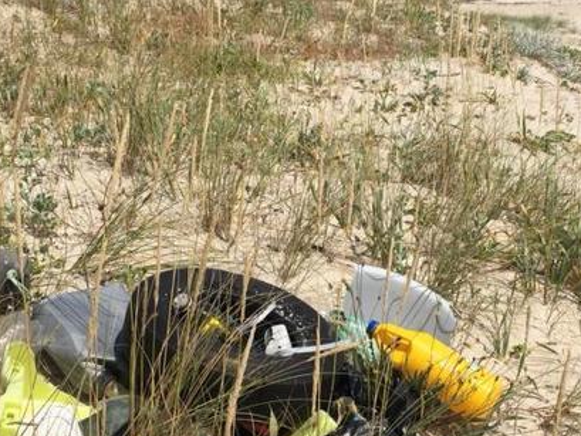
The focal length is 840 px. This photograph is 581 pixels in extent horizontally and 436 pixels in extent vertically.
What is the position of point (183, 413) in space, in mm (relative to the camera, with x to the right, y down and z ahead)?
(-237, 439, 1900)

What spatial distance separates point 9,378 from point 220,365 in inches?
21.2

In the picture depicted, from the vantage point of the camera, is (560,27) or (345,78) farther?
(560,27)

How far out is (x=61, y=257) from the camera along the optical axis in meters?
3.12

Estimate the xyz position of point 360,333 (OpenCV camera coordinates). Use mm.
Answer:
(205, 336, 2443)

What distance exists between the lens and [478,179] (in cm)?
381

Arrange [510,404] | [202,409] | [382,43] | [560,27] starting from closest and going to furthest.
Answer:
[202,409]
[510,404]
[382,43]
[560,27]

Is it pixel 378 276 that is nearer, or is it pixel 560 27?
pixel 378 276

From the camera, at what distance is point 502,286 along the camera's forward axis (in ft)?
11.0

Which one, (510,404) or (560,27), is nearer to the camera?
(510,404)

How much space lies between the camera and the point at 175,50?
18.4 ft

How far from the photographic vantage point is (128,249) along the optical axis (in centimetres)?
308

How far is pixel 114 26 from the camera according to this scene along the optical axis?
587 centimetres

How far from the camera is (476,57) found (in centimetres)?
435

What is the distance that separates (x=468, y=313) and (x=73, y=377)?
4.78 ft

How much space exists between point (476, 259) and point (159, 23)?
3751 millimetres

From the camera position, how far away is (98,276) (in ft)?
4.58

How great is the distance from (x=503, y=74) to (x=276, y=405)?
5297 mm

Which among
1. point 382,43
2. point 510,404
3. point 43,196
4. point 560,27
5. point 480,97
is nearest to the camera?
point 510,404

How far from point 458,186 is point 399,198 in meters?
0.38

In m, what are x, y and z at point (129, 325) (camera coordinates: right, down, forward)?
(-0.44, 0.30, 2.34)

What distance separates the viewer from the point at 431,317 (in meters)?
2.72

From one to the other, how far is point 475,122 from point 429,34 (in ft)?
10.5
